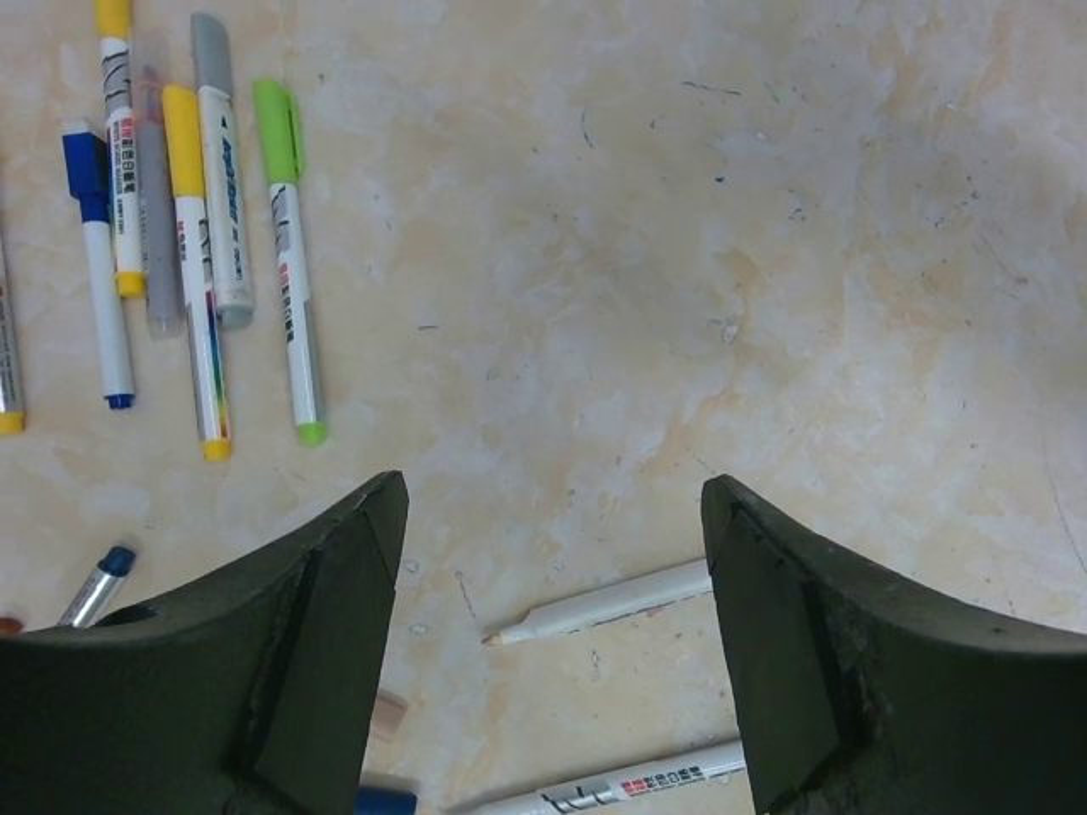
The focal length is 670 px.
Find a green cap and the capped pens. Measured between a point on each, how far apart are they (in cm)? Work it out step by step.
Green cap: at (277, 128), depth ≈ 25.3 cm
Capped pens: at (196, 238), depth ≈ 24.7 cm
Gap in the image plane ≈ 5.2 cm
Depth gap = 25.3 - 24.7 = 0.6 cm
Straight-line distance = sqrt(gap in the image plane^2 + depth gap^2) = sqrt(5.2^2 + 0.6^2) = 5.2 cm
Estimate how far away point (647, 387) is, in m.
0.263
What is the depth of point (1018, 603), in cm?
26.5
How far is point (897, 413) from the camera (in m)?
0.268
